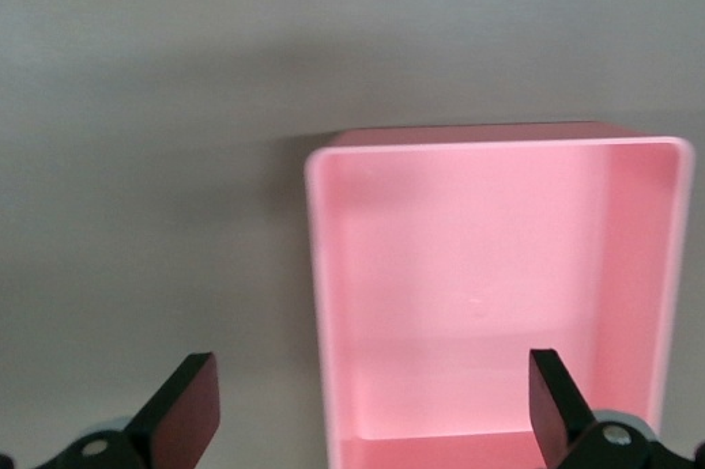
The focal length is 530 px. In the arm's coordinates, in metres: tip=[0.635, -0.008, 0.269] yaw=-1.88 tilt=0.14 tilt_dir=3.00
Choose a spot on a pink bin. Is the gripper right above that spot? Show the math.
Pink bin: pixel (474, 246)
Going straight down, the gripper lands at: (383, 157)
Error right in the image ~ 0.075 m
Error up in the image ~ -0.080 m
Image right, in the arm's axes = (cos(yaw), sin(yaw)) = (cos(-1.88), sin(-1.88)) = (-0.304, -0.953)
Image up, in the arm's axes = (-sin(yaw), cos(yaw)) = (0.953, -0.304)
Move = error right * image right + error up * image up = 0.075 * (-0.304, -0.953) + (-0.080) * (0.953, -0.304) = (-0.099, -0.047) m
Target = tip + move = (0.635, -0.008) + (-0.099, -0.047) = (0.536, -0.055) m
Distance to move = sqrt((-0.099)**2 + (-0.047)**2) = 0.110 m
Lined up (within 0.02 m)? 0.110 >= 0.02, so no
